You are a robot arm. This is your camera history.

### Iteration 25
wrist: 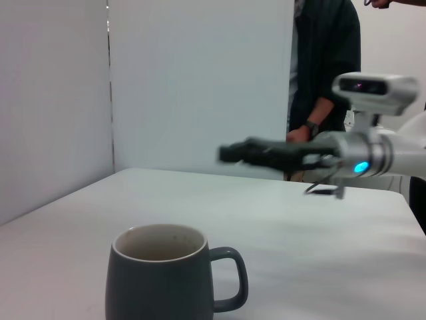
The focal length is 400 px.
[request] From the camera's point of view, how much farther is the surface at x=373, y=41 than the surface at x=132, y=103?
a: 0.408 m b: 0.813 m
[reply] b
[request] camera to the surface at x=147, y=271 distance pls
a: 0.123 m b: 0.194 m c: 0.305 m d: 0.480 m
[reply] c
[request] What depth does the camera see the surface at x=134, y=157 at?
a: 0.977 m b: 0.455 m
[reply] a

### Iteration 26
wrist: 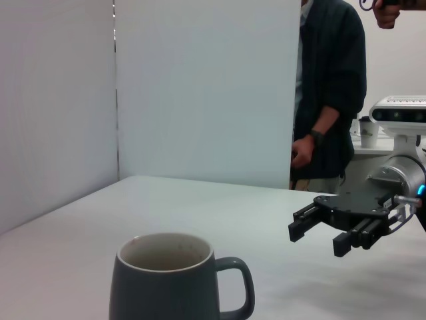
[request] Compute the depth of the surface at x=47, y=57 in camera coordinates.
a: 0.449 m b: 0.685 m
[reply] b
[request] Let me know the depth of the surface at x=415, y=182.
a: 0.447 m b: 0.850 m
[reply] a
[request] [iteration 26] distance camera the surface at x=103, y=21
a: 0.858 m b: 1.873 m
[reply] a
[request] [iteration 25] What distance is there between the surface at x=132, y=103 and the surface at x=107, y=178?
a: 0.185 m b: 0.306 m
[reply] a
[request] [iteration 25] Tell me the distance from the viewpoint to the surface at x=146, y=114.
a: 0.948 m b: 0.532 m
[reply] a
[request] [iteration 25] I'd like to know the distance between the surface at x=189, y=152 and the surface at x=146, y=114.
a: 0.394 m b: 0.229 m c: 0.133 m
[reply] c
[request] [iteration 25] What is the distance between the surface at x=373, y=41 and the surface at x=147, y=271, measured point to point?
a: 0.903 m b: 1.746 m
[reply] b
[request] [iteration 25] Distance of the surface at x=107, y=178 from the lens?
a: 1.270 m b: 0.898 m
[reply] b
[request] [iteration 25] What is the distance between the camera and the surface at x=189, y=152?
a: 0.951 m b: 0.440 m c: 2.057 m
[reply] a
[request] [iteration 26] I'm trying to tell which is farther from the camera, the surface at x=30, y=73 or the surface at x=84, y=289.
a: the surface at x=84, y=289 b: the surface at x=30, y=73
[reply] b
